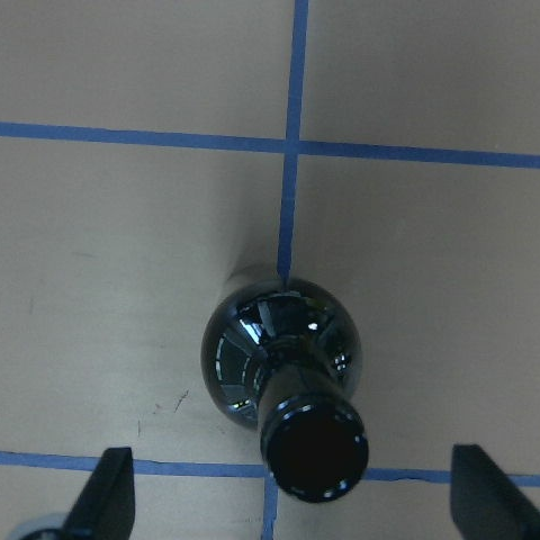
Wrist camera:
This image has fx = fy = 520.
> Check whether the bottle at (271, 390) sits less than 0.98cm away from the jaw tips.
No.
